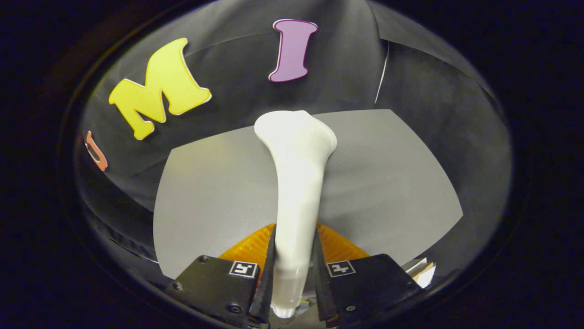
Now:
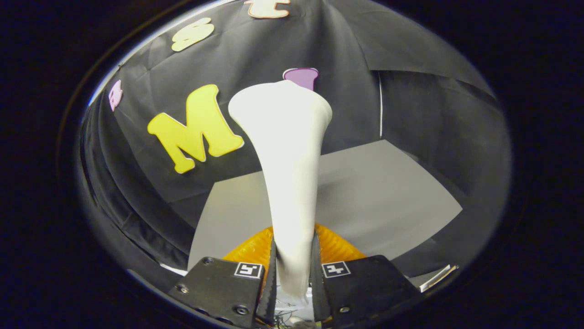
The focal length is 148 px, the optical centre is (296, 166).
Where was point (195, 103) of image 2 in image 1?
[158, 59]
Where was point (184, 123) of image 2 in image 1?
[143, 83]
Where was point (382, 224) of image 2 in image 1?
[388, 228]
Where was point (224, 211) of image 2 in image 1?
[176, 192]
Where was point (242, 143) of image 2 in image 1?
[209, 97]
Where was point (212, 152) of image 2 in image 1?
[173, 110]
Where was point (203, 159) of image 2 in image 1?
[163, 119]
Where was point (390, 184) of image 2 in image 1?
[398, 170]
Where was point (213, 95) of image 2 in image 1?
[180, 48]
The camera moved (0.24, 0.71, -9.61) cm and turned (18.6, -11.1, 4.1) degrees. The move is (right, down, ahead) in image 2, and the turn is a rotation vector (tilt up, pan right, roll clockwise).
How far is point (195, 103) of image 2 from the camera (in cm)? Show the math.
Match in image 1: (158, 59)
Lens distortion: too large to triangulate
Depth: about 37.8 cm
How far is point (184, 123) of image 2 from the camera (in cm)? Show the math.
Match in image 1: (143, 83)
Lens distortion: too large to triangulate
Depth: about 40.3 cm
